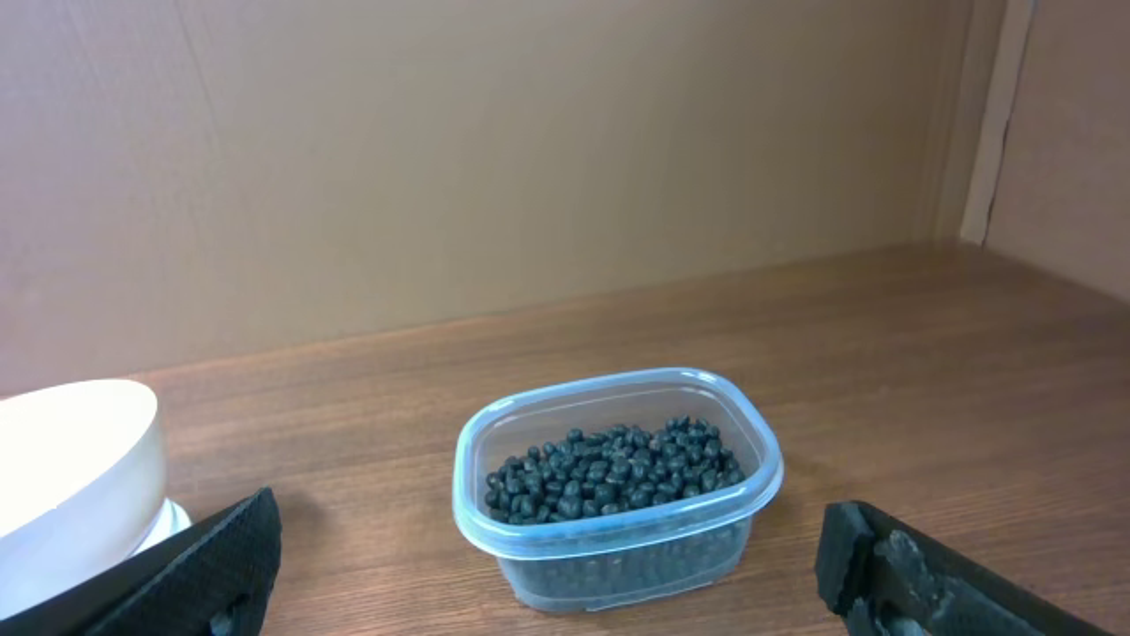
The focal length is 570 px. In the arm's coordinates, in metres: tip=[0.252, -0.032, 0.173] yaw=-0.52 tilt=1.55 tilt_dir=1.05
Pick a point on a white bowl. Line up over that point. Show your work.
White bowl: at (89, 513)
Spot straight below the gripper: below the image
Offset right in the image ≈ -0.240 m
Offset up in the image ≈ 0.133 m
Image right, in the arm's axes = (cos(yaw), sin(yaw)) = (cos(-0.52), sin(-0.52)) = (0.868, -0.497)
Image up, in the arm's axes = (-sin(yaw), cos(yaw)) = (0.497, 0.868)
Move = offset right * image right + offset up * image up = -0.240 * (0.868, -0.497) + 0.133 * (0.497, 0.868) = (-0.142, 0.235) m
New position = tip + move = (0.252, -0.032) + (-0.142, 0.235) = (0.110, 0.203) m
Distance to move = sqrt((-0.142)^2 + 0.235^2) = 0.275 m
Already lined up (within 0.02 m)? 0.275 >= 0.02, so no
